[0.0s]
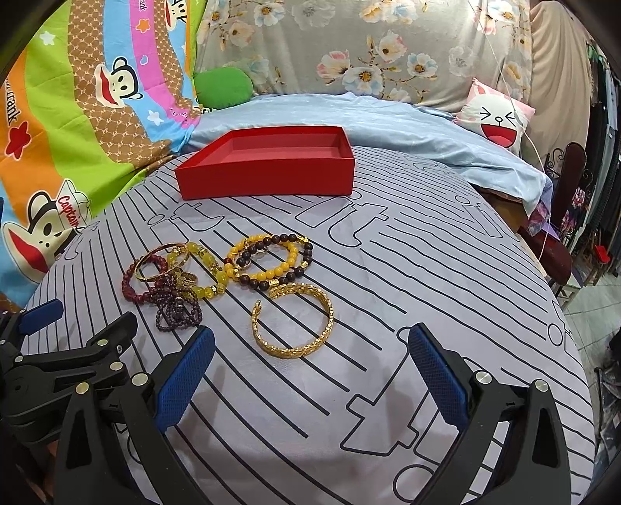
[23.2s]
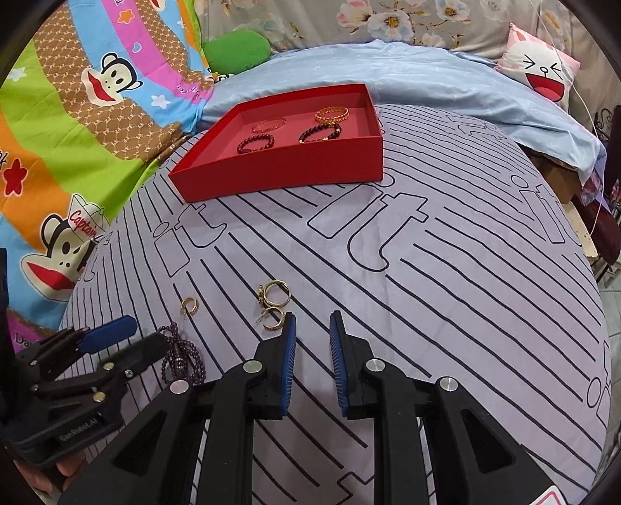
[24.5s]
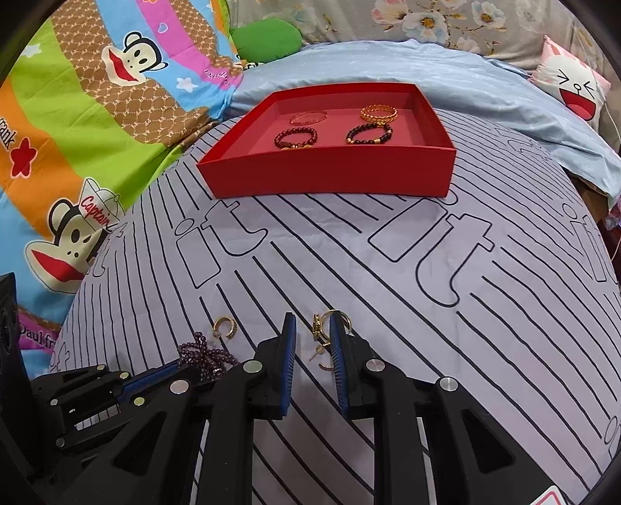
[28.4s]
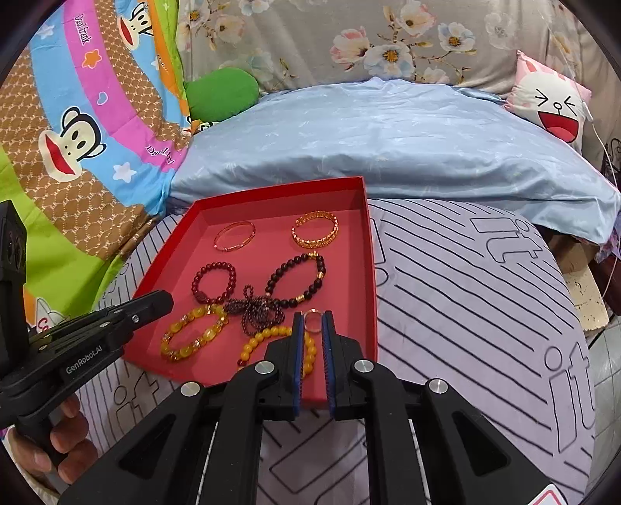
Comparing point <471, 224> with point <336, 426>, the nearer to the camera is point <336, 426>.
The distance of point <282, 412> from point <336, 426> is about 10.7 centimetres.
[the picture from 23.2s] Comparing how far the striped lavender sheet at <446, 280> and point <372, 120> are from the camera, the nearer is the striped lavender sheet at <446, 280>.
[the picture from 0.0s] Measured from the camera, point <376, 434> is 10.4 centimetres away.
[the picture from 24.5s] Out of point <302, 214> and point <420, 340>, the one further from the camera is point <302, 214>.
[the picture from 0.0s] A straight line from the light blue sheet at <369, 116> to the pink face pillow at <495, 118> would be 70.6 centimetres long.
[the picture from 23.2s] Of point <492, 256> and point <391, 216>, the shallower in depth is point <492, 256>.
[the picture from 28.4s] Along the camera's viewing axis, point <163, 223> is 39.8 centimetres out.
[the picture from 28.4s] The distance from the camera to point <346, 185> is 27.9 centimetres.
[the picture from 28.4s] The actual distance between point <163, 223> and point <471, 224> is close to 50.7 centimetres.
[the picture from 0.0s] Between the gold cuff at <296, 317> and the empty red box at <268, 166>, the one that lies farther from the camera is the empty red box.
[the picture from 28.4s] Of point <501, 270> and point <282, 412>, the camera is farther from point <501, 270>.
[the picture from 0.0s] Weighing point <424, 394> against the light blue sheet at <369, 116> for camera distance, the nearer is point <424, 394>.
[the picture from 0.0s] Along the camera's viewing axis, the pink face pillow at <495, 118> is 72.9 centimetres out.
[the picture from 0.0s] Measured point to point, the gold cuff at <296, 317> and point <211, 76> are 131.3 centimetres apart.
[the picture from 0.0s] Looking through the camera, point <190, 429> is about 10.1 centimetres away.
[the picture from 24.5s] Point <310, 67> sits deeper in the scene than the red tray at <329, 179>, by 30.7 centimetres.
